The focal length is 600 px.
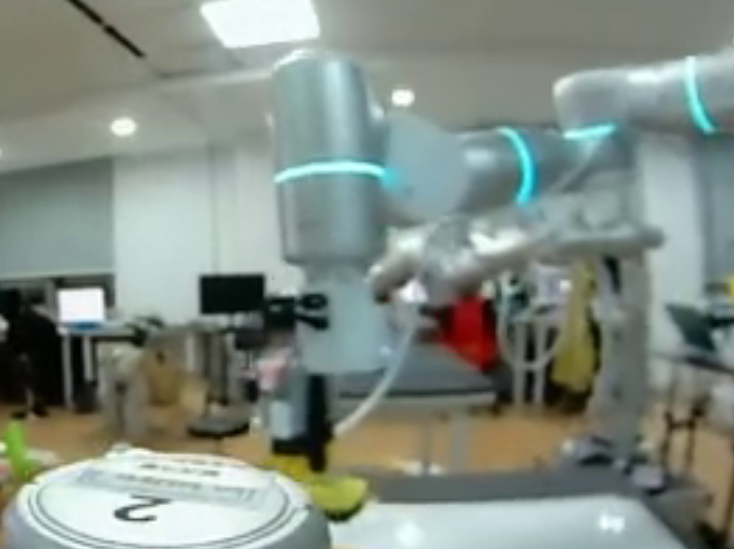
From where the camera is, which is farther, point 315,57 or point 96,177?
point 96,177

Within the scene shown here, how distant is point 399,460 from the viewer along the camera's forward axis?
3157mm

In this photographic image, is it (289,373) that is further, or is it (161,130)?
(161,130)

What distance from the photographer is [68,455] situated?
3.202 m

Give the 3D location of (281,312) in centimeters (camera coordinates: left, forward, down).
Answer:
(7.4, 51.3, 3.3)

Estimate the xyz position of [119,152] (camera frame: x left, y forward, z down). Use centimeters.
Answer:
(223.6, 506.3, -115.8)

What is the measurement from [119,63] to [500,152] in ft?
11.562

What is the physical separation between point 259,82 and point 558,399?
346.9 cm

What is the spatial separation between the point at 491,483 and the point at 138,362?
10.690ft

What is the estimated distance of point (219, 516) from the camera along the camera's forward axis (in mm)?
78

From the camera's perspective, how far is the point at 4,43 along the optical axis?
2.855 meters

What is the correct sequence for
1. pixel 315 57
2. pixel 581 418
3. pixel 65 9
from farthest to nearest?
pixel 581 418, pixel 65 9, pixel 315 57

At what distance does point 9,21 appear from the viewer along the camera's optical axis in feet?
8.631

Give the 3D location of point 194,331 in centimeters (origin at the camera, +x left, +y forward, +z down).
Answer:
(143.7, 482.0, 48.5)

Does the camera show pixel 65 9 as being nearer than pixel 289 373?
No

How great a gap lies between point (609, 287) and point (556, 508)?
5.981 feet

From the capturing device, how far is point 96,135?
461.6cm

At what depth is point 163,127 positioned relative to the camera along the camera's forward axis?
473.7 cm

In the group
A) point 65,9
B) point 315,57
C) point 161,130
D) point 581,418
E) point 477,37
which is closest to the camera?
point 315,57

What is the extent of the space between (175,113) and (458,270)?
11.462 feet

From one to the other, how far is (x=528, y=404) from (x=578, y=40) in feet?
9.271

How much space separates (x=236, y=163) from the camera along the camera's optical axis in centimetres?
520.7

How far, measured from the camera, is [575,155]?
0.773m
